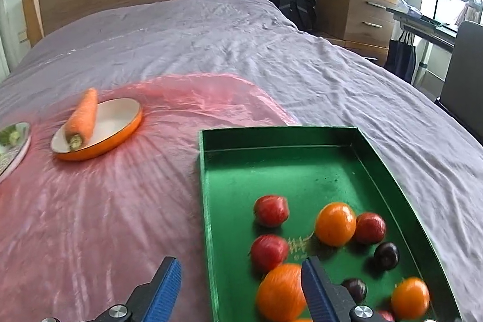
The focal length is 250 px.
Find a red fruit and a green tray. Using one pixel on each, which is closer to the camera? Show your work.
Red fruit: at (270, 209), depth ≈ 22.9 cm
Green tray: at (313, 166), depth ≈ 30.8 cm
Comparison: 22.9 < 30.8
Closer: red fruit
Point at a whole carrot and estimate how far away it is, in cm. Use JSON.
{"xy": [78, 129], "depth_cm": 31.2}
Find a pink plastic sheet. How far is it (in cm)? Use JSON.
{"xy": [65, 239], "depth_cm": 22.4}
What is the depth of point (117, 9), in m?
0.945
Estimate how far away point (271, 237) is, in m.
0.208
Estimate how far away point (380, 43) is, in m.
1.341
